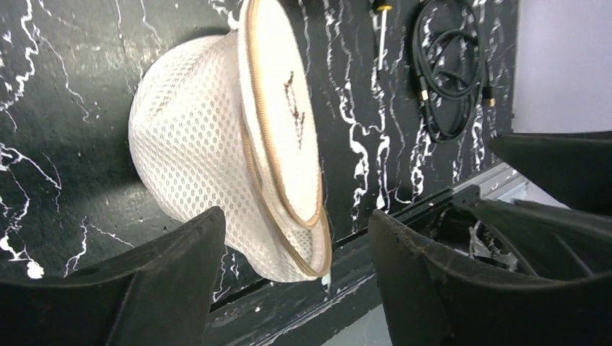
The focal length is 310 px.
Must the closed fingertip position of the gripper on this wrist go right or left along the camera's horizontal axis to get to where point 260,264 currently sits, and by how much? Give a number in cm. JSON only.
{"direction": "left", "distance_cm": 2.1}

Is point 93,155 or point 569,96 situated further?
point 569,96

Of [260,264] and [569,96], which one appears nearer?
[260,264]

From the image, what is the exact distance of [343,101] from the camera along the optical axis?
340 millimetres

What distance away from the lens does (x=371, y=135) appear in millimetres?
372

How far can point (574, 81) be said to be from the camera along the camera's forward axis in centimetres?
51.4

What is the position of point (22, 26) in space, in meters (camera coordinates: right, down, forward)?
(-0.171, -0.092, 0.190)

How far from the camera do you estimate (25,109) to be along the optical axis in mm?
198

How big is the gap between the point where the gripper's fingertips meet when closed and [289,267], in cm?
4.6

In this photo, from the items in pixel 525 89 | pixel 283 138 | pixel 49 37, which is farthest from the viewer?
pixel 525 89

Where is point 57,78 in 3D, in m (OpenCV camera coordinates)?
(-0.161, -0.064, 0.204)

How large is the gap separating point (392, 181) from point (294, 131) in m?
0.228

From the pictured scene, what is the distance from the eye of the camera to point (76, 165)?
0.716 ft

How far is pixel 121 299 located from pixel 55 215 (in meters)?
0.204

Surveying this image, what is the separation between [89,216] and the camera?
0.228 metres

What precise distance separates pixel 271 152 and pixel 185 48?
0.122 m

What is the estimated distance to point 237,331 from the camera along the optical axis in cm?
32.1

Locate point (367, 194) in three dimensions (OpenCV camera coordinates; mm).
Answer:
(83, 23, 387)

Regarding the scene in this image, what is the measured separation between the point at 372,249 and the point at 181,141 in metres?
0.120

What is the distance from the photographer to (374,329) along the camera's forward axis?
0.447m

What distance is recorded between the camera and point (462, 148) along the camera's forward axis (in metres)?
0.489

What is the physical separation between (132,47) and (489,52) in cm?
50.2

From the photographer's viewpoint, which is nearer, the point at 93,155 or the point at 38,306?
the point at 38,306

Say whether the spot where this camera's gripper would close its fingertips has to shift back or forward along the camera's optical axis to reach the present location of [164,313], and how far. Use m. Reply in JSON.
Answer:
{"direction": "back", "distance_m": 0.065}

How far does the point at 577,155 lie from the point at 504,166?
45.3 centimetres

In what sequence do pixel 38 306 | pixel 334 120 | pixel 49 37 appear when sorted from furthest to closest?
pixel 334 120, pixel 49 37, pixel 38 306

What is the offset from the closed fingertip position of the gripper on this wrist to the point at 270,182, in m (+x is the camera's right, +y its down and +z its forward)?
(-0.013, -0.014, 0.010)
